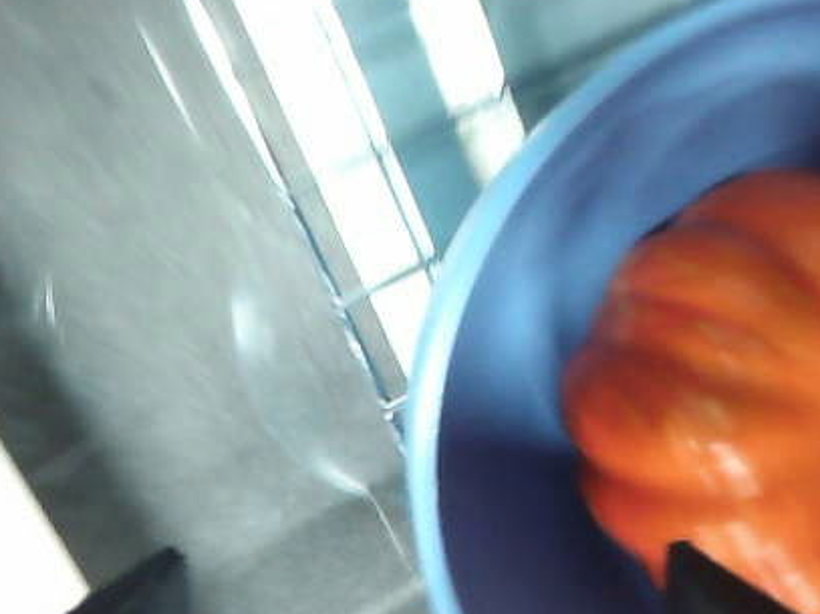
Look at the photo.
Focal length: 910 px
To be in line with the orange pumpkin at (792,401), the fingertips should slide 6.8 cm right.
Ignoring sideways offset, the orange pumpkin at (792,401) is ahead of the fingertips along the gripper's axis by 5.2 cm.
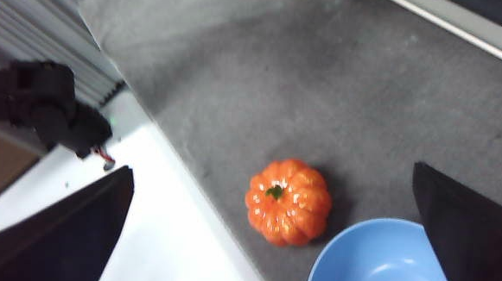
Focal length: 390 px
To be in line with the pumpkin at (288,201), the fingertips should slide 1.3 cm right.
Ignoring sideways offset, the pumpkin at (288,201) is ahead of the fingertips along the gripper's axis by 19.0 cm.
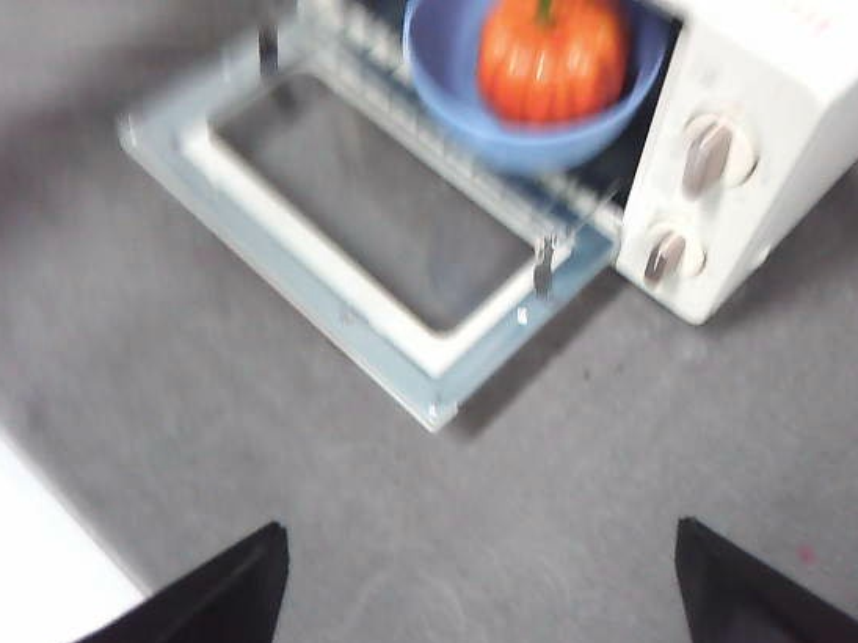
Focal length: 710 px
To be in line with the bowl at (515,151), the fingertips should slide 1.7 cm right.
Ignoring sideways offset, the pumpkin at (551,58) is ahead of the fingertips along the gripper's axis by 28.4 cm.
